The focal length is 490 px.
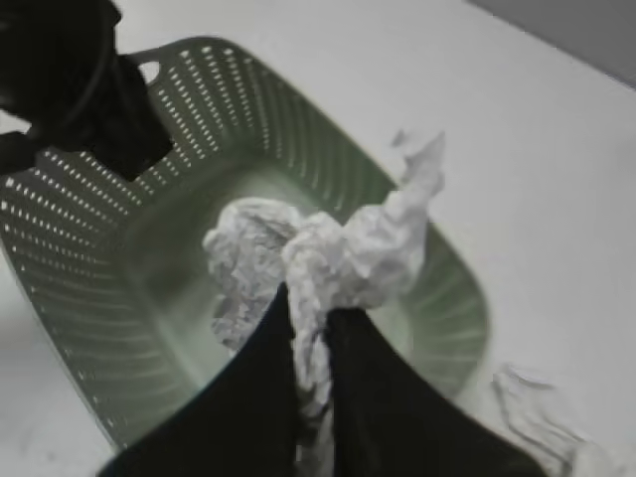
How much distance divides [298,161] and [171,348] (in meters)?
0.152

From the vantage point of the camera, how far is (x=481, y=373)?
0.968ft

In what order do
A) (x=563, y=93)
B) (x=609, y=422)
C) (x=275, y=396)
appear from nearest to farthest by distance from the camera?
(x=275, y=396), (x=609, y=422), (x=563, y=93)

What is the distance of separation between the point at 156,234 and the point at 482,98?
266mm

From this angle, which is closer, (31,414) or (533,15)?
(31,414)

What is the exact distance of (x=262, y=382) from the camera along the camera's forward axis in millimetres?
77

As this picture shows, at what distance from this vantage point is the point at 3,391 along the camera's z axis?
12.42 inches

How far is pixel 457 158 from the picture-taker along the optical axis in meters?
0.359

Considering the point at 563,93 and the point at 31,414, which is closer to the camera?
the point at 31,414

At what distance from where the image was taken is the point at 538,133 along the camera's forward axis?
0.364 metres

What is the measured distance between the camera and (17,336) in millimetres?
330

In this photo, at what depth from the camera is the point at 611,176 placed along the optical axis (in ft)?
1.134

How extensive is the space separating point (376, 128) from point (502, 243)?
0.414ft

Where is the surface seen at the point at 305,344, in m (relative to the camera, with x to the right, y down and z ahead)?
(-0.003, 0.024, 0.096)

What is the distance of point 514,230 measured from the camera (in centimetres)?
33.3

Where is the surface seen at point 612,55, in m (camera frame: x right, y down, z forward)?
(0.236, -0.133, 0.396)

